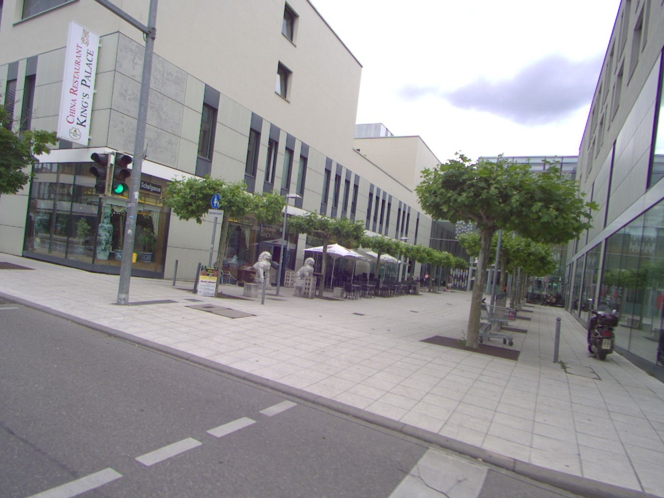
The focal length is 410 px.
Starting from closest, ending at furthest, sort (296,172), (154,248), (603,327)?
(603,327) → (154,248) → (296,172)

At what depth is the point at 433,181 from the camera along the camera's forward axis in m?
9.82

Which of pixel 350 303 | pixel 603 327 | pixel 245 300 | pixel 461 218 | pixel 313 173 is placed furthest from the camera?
pixel 313 173

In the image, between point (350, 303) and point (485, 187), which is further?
point (350, 303)

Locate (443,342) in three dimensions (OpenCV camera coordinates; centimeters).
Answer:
(257, 210, 960)

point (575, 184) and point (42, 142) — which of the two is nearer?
point (575, 184)

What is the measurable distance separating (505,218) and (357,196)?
915 inches

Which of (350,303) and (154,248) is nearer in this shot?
(154,248)

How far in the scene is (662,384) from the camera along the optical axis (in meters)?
7.74

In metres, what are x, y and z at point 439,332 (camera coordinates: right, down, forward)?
(3.05, 2.29, 11.77)

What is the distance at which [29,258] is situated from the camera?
15295 mm

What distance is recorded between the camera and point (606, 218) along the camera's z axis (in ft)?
61.9

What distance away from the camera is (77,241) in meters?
15.6

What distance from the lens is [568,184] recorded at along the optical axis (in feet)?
26.7

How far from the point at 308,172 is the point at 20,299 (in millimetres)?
18590

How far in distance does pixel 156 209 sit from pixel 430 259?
22.8 m

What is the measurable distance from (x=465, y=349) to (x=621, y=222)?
968 cm

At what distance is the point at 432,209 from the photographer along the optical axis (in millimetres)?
9440

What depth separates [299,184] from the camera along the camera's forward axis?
24.6 m

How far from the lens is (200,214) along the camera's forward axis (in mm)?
12164

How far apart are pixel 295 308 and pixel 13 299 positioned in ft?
23.5

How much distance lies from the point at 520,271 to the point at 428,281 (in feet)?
68.7

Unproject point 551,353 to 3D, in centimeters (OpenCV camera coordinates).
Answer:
(539, 249, 1030)
